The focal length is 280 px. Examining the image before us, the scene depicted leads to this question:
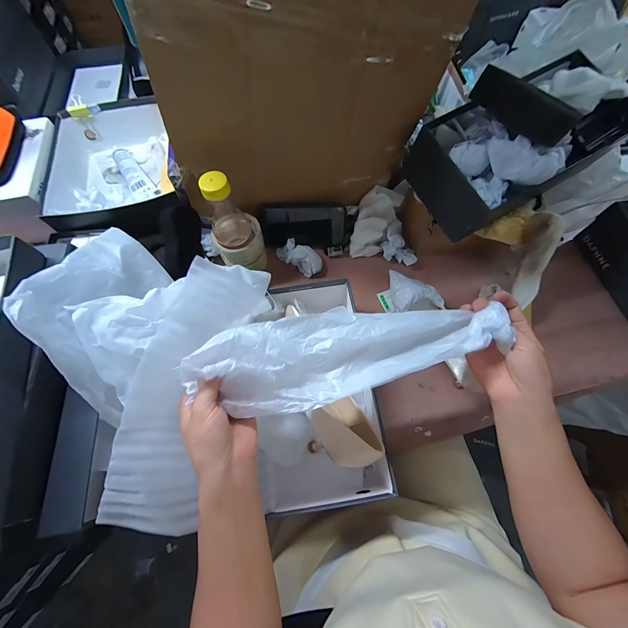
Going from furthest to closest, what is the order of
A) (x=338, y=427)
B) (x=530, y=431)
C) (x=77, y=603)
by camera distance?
(x=77, y=603)
(x=338, y=427)
(x=530, y=431)

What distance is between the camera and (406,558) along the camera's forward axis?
311 millimetres

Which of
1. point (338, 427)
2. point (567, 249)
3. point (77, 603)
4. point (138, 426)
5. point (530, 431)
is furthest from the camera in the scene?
point (77, 603)

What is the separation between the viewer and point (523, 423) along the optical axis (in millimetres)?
280

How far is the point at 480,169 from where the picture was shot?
1.241 feet

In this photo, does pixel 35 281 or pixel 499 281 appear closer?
pixel 35 281

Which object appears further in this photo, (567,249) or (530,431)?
(567,249)

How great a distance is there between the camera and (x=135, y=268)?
0.375 meters

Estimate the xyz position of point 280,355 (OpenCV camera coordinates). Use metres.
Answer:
(-0.031, 0.038, 0.258)

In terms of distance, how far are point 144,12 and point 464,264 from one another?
578 mm

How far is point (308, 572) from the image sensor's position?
40.3cm

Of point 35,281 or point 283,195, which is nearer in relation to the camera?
point 35,281

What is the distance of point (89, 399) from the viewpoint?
0.941ft

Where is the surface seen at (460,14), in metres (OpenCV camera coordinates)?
(0.164, -0.335, 0.311)

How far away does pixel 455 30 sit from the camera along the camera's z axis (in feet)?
1.053

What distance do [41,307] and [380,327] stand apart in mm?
349

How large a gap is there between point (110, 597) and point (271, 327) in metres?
1.184

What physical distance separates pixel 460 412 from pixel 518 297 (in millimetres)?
225

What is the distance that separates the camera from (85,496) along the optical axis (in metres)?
0.268

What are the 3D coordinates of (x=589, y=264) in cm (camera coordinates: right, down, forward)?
(53.9, -9.8, 54.4)

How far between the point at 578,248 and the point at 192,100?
0.730 metres

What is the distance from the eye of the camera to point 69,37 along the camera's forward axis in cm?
133.7

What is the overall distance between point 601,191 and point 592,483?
0.897m
